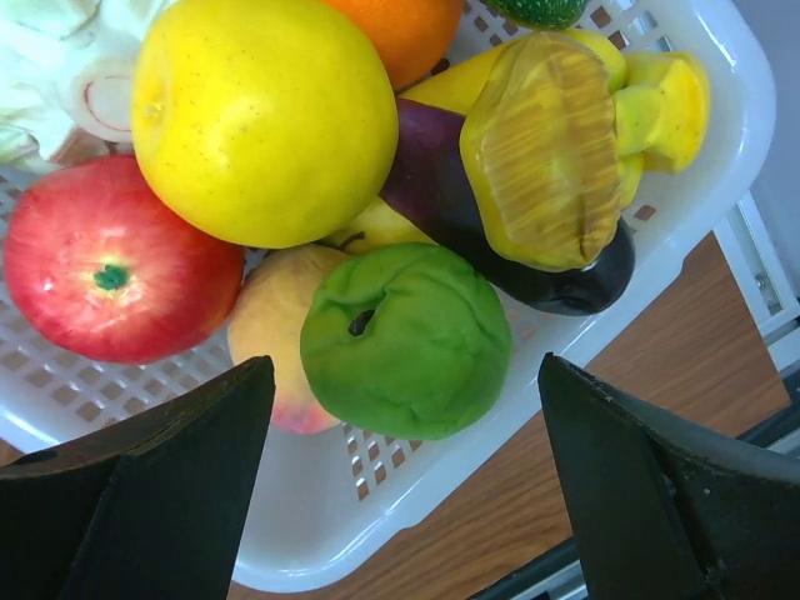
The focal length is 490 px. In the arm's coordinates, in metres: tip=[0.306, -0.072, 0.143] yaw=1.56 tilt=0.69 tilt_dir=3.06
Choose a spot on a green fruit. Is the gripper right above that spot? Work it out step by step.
Green fruit: at (405, 338)
Spot straight below the gripper: (405, 366)
Gap right in the image ≈ 0.000 m
Gap up in the image ≈ 0.012 m
Image right, in the arm's axes = (cos(yaw), sin(yaw)) = (cos(1.56), sin(1.56)) = (0.011, 1.000)
Image up, in the arm's axes = (-sin(yaw), cos(yaw)) = (-1.000, 0.011)
Move = gap right * image right + gap up * image up = 0.000 * (0.011, 1.000) + 0.012 * (-1.000, 0.011) = (-0.012, 0.000) m
Target = tip + move = (0.306, -0.072) + (-0.012, 0.000) = (0.294, -0.072) m
Distance to move = sqrt((-0.012)^2 + 0.000^2) = 0.012 m
Lined up (within 0.02 m)? 0.012 < 0.02, so yes
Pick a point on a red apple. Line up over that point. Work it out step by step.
Red apple: at (113, 275)
Spot straight below the gripper: (405, 366)
Gap right in the image ≈ -0.091 m
Gap up in the image ≈ 0.027 m
Image right, in the arm's axes = (cos(yaw), sin(yaw)) = (cos(1.56), sin(1.56)) = (0.011, 1.000)
Image up, in the arm's axes = (-sin(yaw), cos(yaw)) = (-1.000, 0.011)
Move = gap right * image right + gap up * image up = -0.091 * (0.011, 1.000) + 0.027 * (-1.000, 0.011) = (-0.028, -0.091) m
Target = tip + move = (0.306, -0.072) + (-0.028, -0.091) = (0.278, -0.163) m
Distance to move = sqrt((-0.028)^2 + (-0.091)^2) = 0.095 m
Lined up before moving (within 0.02 m)? 0.095 >= 0.02, so no
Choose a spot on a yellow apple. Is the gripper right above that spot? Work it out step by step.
Yellow apple: at (264, 113)
Spot straight below the gripper: (405, 366)
Gap right in the image ≈ -0.036 m
Gap up in the image ≈ 0.072 m
Image right, in the arm's axes = (cos(yaw), sin(yaw)) = (cos(1.56), sin(1.56)) = (0.011, 1.000)
Image up, in the arm's axes = (-sin(yaw), cos(yaw)) = (-1.000, 0.011)
Move = gap right * image right + gap up * image up = -0.036 * (0.011, 1.000) + 0.072 * (-1.000, 0.011) = (-0.072, -0.035) m
Target = tip + move = (0.306, -0.072) + (-0.072, -0.035) = (0.234, -0.107) m
Distance to move = sqrt((-0.072)^2 + (-0.035)^2) = 0.080 m
Lined up (within 0.02 m)? 0.080 >= 0.02, so no
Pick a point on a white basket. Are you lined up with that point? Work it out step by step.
White basket: at (385, 510)
Spot straight below the gripper: (405, 366)
Gap right in the image ≈ -0.006 m
Gap up in the image ≈ -0.067 m
Image right, in the arm's axes = (cos(yaw), sin(yaw)) = (cos(1.56), sin(1.56)) = (0.011, 1.000)
Image up, in the arm's axes = (-sin(yaw), cos(yaw)) = (-1.000, 0.011)
Move = gap right * image right + gap up * image up = -0.006 * (0.011, 1.000) + (-0.067) * (-1.000, 0.011) = (0.067, -0.007) m
Target = tip + move = (0.306, -0.072) + (0.067, -0.007) = (0.373, -0.079) m
Distance to move = sqrt(0.067^2 + (-0.007)^2) = 0.067 m
Lined up (within 0.02 m)? 0.067 >= 0.02, so no
